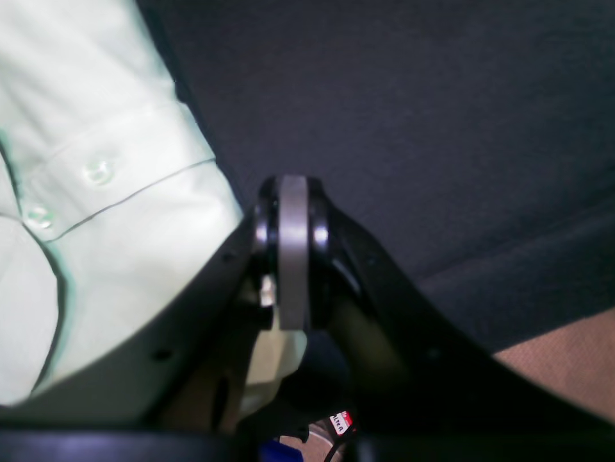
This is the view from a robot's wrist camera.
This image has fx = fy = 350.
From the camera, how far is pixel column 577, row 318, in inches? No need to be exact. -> 8 in
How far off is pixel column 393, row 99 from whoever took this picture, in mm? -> 204 mm
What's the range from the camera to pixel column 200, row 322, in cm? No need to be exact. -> 6 cm
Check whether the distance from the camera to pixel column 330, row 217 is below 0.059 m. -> No
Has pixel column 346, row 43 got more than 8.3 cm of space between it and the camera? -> Yes
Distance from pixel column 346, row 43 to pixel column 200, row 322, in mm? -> 190 mm
